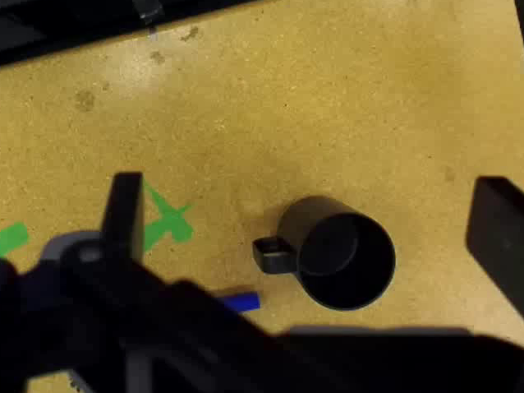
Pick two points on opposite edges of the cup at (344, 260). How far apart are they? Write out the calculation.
Actual size ≈ 10.8 cm
Opposite edges: (279, 223), (387, 285)
Size in the image = √((387 − 279)² + (285 − 223)²) = 125 px
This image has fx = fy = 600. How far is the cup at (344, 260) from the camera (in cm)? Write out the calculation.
Depth = focal length × actual size ÷ size in the image = 600 × 10.8 ÷ 125 = 51.8 cm
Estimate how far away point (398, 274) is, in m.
0.61
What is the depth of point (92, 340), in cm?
11.5
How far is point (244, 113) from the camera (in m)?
0.58
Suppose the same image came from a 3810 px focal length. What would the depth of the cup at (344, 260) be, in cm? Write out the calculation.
Depth = focal length × actual size ÷ size in the image = 3810 × 10.8 ÷ 125 = 329.2 cm
